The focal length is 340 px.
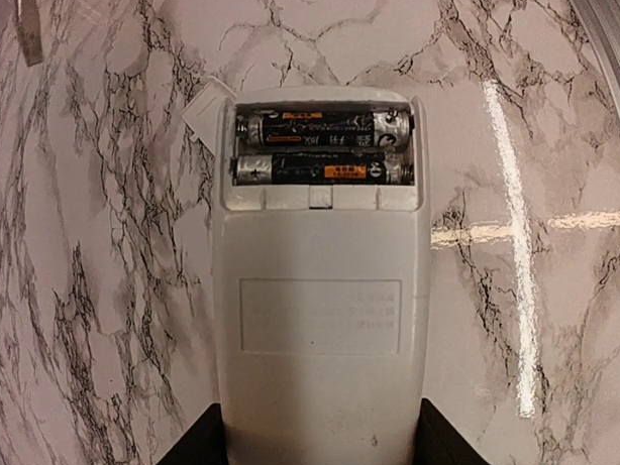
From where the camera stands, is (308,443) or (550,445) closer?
(308,443)

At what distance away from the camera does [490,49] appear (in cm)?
15.9

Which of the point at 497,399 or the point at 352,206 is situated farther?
the point at 497,399

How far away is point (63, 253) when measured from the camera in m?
0.23

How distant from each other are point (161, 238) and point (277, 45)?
0.14 meters

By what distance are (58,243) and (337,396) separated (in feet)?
0.90

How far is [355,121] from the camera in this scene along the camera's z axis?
84 mm

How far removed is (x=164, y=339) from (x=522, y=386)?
21.5cm

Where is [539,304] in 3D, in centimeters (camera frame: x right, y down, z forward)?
(11.8, 3.6, 14.4)

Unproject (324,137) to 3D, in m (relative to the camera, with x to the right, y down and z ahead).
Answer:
(0.004, -0.024, 0.084)

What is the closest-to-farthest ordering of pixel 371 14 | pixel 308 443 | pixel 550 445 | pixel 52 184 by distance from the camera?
pixel 308 443 < pixel 550 445 < pixel 371 14 < pixel 52 184

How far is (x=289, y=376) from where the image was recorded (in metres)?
0.08

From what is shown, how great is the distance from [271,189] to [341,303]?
32 millimetres

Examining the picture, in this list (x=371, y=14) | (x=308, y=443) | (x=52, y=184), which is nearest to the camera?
(x=308, y=443)

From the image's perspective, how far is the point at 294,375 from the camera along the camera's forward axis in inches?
3.01

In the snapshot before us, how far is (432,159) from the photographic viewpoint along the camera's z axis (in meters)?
0.17

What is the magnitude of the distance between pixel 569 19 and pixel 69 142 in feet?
1.29

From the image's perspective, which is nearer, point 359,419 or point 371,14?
point 359,419

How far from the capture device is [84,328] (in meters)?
0.22

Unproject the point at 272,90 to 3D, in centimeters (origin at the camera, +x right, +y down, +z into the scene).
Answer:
(-1.0, -3.7, 8.4)

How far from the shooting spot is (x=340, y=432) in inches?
2.94

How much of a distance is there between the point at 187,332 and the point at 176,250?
5.1 cm

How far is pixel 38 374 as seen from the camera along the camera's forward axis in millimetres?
241
